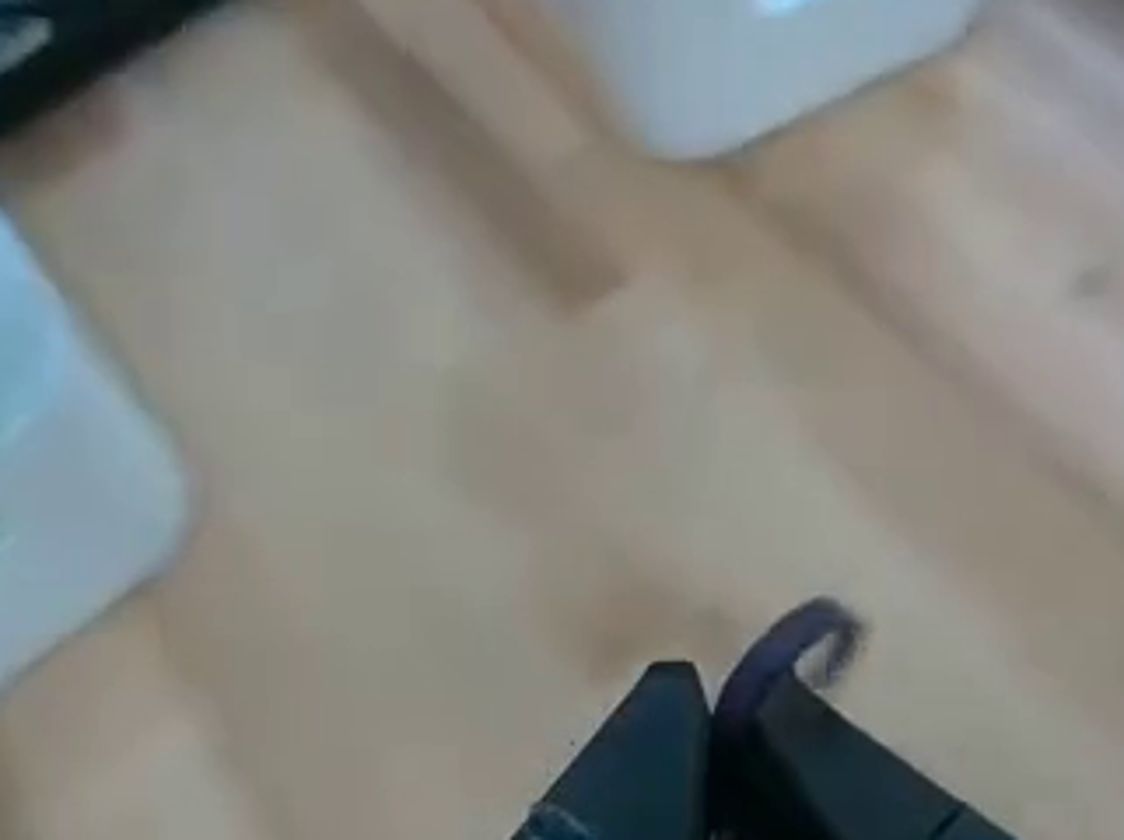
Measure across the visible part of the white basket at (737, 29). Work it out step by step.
Actual span ~ 12.3 cm
Edges: (569, 31), (961, 31)
Span in the image = 961 - 569 = 392 px
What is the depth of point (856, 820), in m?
0.073
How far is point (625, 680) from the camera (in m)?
0.287
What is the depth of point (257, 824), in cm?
28.5
